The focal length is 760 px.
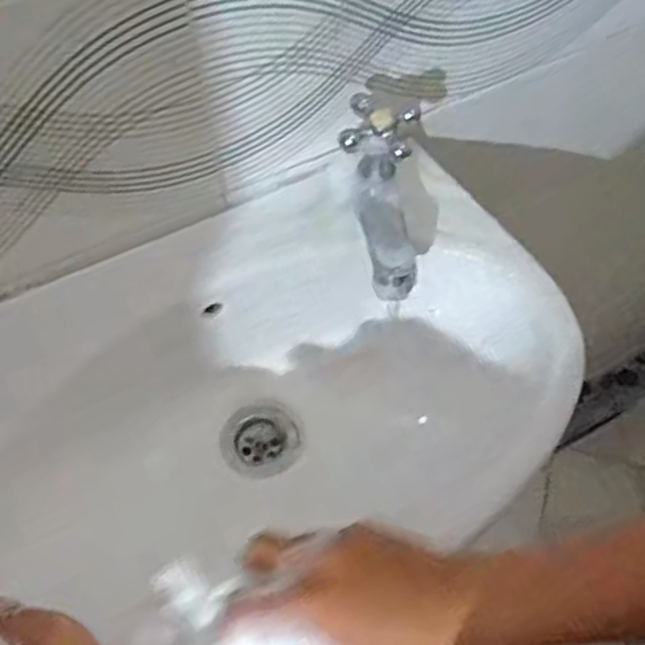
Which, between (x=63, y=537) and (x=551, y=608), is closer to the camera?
(x=551, y=608)

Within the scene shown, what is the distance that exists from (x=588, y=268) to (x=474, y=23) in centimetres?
107.9

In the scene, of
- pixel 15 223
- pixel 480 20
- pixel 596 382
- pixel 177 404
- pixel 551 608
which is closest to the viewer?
pixel 551 608

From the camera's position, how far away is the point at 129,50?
0.449 meters

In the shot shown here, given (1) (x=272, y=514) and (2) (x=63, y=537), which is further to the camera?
(1) (x=272, y=514)

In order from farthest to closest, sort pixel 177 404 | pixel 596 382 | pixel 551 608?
pixel 596 382
pixel 177 404
pixel 551 608

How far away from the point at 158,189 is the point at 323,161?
0.127m

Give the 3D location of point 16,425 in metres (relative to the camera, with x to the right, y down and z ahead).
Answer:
(-0.211, 0.071, 0.534)

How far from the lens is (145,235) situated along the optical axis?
22.37 inches

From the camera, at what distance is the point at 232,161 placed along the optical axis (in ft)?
1.799

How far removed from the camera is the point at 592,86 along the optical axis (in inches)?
32.96

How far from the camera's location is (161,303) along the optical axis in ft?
1.957

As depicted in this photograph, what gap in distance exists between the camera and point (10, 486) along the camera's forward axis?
1.698 feet

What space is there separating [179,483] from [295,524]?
9.9cm

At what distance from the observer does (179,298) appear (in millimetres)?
599

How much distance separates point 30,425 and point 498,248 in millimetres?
357

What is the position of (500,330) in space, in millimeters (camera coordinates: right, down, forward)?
(132, 6, 557)

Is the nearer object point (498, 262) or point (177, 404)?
point (498, 262)

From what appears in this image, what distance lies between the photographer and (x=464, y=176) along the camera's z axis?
156.7cm

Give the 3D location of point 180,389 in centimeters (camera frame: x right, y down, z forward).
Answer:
(-11.4, 5.3, 61.6)

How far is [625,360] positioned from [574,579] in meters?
1.299

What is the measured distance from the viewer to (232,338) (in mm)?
629

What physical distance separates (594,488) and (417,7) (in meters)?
1.200
